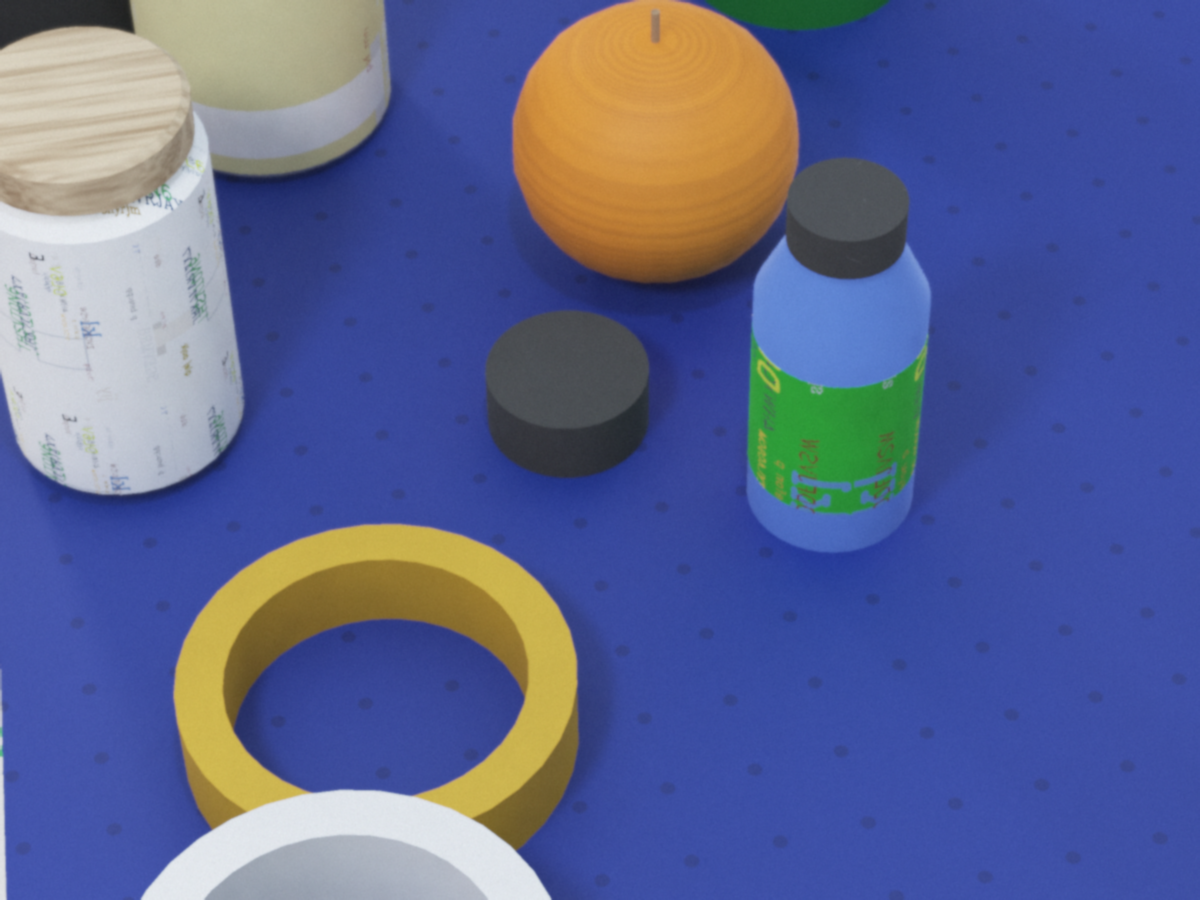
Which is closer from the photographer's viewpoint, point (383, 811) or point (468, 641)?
point (383, 811)

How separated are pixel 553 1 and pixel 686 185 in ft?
0.520

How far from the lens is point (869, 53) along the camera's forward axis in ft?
3.152

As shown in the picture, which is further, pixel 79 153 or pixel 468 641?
pixel 468 641

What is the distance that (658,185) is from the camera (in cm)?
84.2

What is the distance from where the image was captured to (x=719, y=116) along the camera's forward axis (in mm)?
843

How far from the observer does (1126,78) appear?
951 mm

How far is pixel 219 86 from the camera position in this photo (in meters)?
0.895

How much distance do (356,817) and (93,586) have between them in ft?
0.470

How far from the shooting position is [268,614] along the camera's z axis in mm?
788

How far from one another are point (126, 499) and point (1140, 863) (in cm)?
28.7

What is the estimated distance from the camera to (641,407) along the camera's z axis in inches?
33.10

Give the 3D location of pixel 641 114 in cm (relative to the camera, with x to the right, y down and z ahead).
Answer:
(1.1, -9.1, 84.0)

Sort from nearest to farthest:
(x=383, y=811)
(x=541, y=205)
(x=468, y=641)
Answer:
(x=383, y=811) < (x=468, y=641) < (x=541, y=205)

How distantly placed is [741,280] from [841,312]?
132mm

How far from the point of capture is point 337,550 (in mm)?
795

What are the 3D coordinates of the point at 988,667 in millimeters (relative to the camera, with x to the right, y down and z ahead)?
(100, 56, 798)
